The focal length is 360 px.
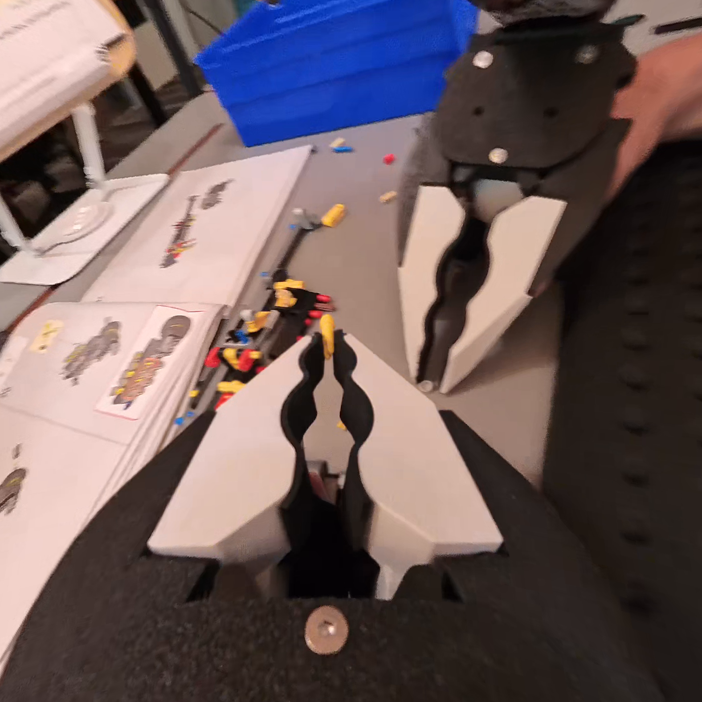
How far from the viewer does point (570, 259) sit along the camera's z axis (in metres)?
0.24

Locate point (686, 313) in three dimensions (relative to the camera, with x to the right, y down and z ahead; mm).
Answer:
(154, -16, 177)

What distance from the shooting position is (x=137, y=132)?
10.898ft

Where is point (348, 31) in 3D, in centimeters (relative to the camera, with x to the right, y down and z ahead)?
(-0.6, -30.7, 37.9)

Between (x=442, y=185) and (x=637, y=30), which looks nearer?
(x=442, y=185)

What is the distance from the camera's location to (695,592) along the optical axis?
0.12 meters

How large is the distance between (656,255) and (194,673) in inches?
10.14

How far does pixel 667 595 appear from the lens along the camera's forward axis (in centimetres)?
11.6

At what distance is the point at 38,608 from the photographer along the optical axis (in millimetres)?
49

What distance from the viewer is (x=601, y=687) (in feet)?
0.15

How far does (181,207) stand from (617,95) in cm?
41.8

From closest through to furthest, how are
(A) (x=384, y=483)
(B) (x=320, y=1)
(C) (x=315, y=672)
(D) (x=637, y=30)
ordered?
(C) (x=315, y=672), (A) (x=384, y=483), (D) (x=637, y=30), (B) (x=320, y=1)

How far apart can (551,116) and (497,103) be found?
0.02 m

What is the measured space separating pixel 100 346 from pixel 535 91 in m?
0.33

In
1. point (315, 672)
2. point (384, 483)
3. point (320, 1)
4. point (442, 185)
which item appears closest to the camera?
point (315, 672)

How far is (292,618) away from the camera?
47 millimetres

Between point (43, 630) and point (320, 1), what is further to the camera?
point (320, 1)

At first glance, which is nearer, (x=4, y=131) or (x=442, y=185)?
(x=442, y=185)

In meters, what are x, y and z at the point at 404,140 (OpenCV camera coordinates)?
(0.053, -0.217, 0.402)

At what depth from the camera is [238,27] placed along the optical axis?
498 mm

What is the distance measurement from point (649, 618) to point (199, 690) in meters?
0.14

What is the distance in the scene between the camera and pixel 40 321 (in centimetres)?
30.7

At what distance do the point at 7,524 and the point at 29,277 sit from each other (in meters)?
0.34
